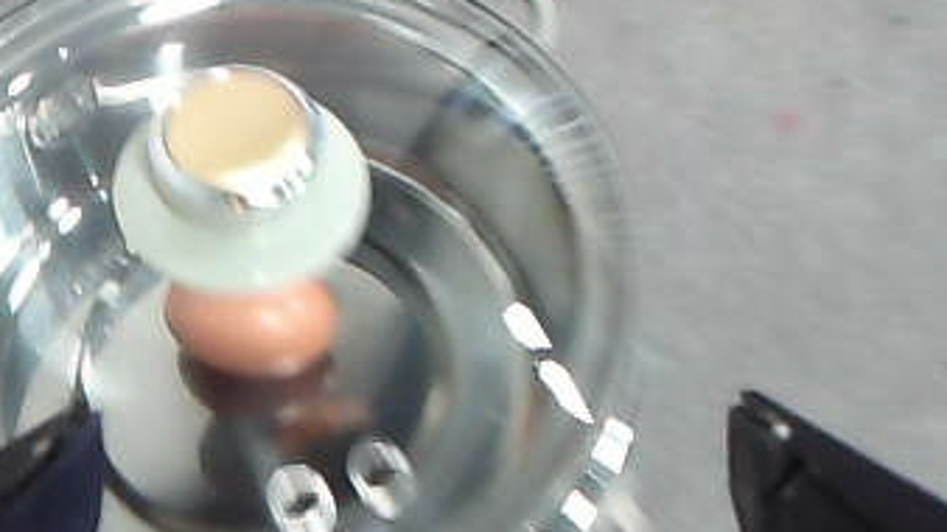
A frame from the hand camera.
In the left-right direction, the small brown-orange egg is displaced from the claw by 5 centimeters left.
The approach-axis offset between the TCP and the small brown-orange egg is 26 centimeters.
